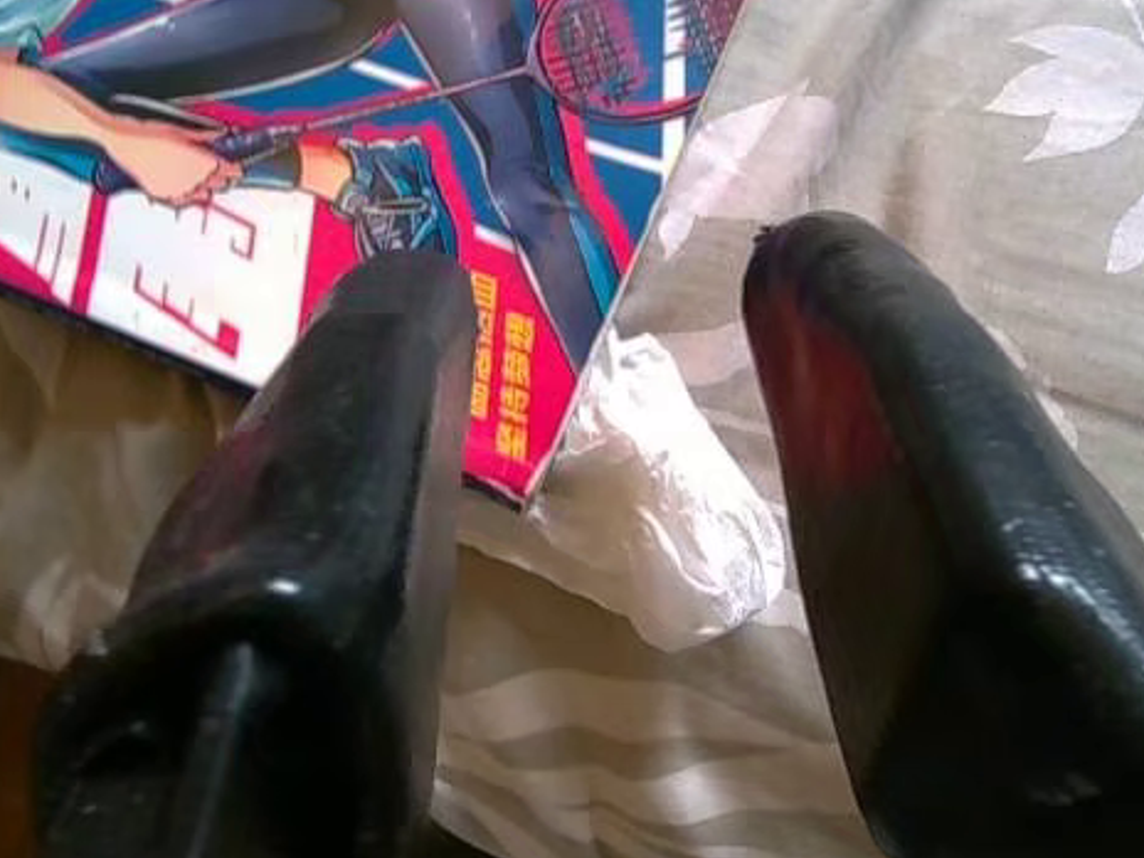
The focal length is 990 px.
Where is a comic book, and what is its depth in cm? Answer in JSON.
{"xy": [154, 60], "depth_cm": 19.9}
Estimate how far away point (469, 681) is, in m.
0.202
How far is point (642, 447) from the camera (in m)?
0.196
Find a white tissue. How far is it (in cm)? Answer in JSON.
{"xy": [647, 526], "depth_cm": 19.3}
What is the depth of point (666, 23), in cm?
20.2
